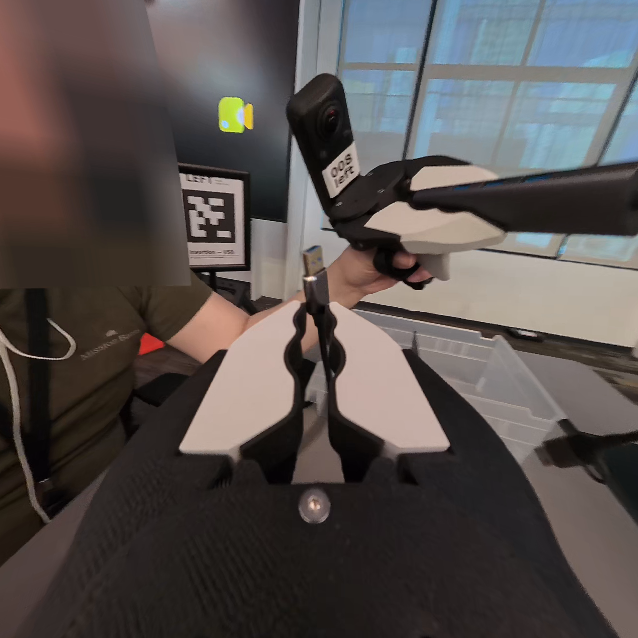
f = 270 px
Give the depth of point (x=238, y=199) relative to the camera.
2.8 ft.

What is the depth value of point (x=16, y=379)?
0.9 ft.

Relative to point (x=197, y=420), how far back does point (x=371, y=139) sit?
8.0 ft.

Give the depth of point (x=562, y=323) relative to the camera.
8.6 ft.

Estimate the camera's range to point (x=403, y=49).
7.3 ft.

